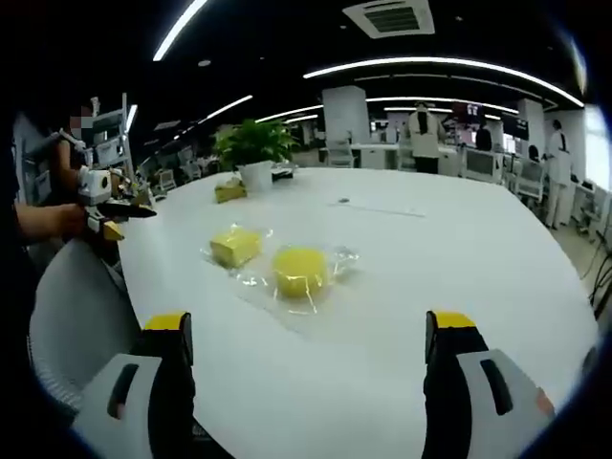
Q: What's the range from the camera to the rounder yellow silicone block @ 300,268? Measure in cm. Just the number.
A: 26.1
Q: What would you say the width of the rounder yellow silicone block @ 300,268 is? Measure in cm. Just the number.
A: 6.8
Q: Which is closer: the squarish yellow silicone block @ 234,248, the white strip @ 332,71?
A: squarish yellow silicone block
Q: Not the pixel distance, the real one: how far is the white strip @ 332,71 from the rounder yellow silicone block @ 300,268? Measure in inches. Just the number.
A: 176.8
